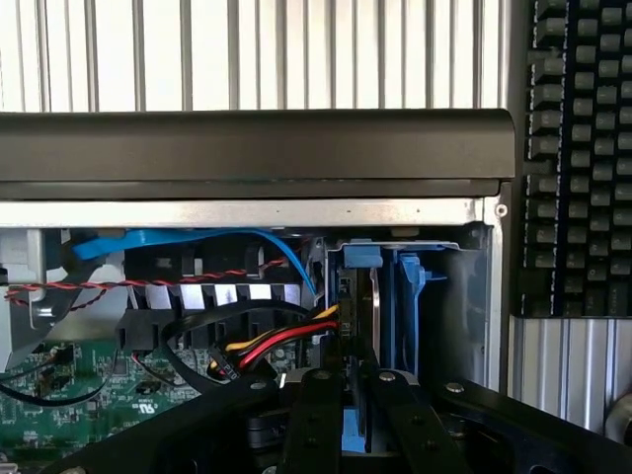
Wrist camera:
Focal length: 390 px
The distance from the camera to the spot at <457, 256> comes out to 197 mm.
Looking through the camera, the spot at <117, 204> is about 158 mm away.
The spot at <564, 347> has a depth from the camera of 337 mm.
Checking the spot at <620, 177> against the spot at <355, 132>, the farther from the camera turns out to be the spot at <620, 177>.
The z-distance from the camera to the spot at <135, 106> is 327 mm.
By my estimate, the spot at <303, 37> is 323 mm from the camera.
